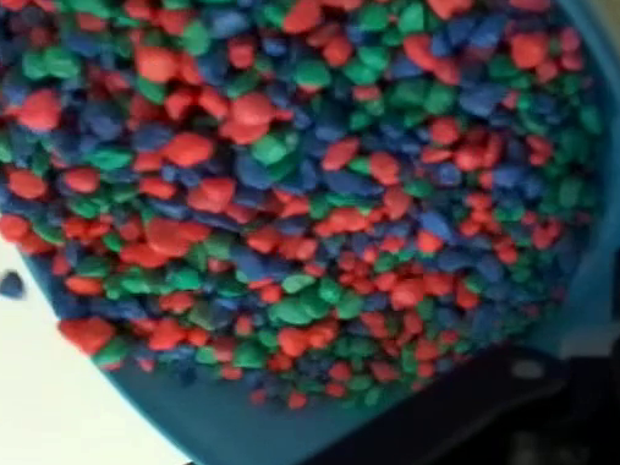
Can you tell how far the spot at pixel (54, 180) is from the camera? Give it in centimetres. Number only.
21.8

In this picture, how far from the camera is the spot at pixel (155, 4)? Give it in centimetres. Number only.
18.9

Check which of the spot at pixel (524, 201) and the spot at pixel (80, 179) is farther from the camera.
spot at pixel (80, 179)

